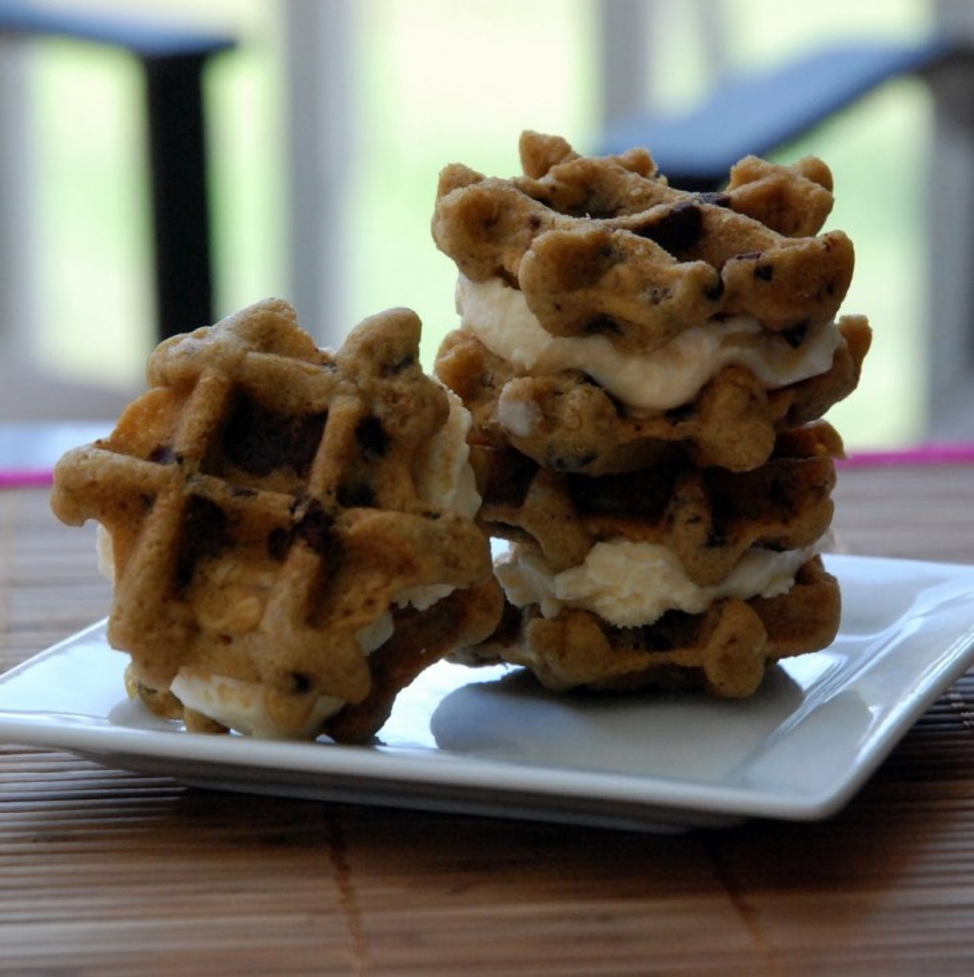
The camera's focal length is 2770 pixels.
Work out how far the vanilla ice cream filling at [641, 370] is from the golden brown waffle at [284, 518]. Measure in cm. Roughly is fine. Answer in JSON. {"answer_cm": 7}
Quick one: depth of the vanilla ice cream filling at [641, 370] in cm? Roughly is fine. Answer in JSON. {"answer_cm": 47}
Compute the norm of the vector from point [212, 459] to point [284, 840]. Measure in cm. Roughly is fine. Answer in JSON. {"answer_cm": 7}
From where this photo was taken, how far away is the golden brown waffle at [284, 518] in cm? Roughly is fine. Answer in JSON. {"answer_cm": 46}
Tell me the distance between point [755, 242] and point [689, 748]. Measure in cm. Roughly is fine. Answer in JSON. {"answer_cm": 9}
